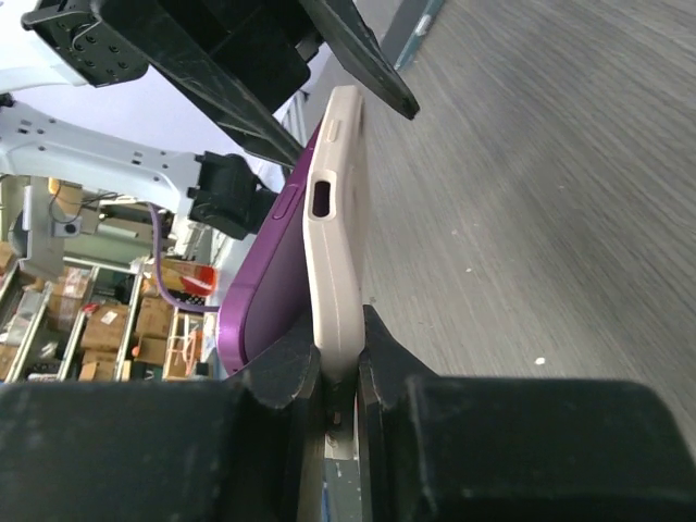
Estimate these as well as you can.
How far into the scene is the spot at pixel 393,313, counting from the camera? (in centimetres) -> 34.8
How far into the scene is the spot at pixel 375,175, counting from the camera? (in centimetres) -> 43.2
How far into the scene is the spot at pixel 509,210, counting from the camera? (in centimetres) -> 26.3
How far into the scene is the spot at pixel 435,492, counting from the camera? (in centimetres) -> 3.1
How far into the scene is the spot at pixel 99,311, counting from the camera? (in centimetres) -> 396.9
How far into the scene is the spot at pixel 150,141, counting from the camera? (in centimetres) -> 78.7
